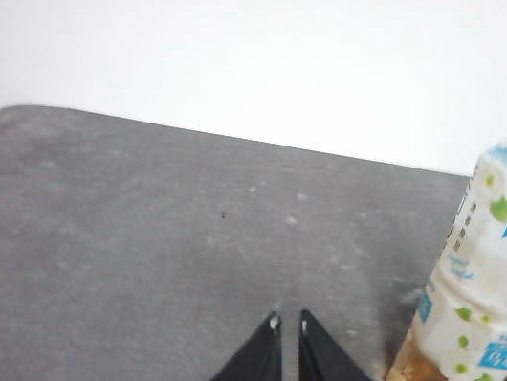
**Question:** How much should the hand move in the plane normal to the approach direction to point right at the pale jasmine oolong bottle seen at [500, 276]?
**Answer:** Right 4.0 inches; down 1.1 inches.

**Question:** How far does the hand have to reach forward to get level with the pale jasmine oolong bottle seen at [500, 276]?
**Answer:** 3.3 inches.

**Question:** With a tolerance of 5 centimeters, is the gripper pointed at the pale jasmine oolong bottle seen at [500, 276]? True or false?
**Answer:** False.

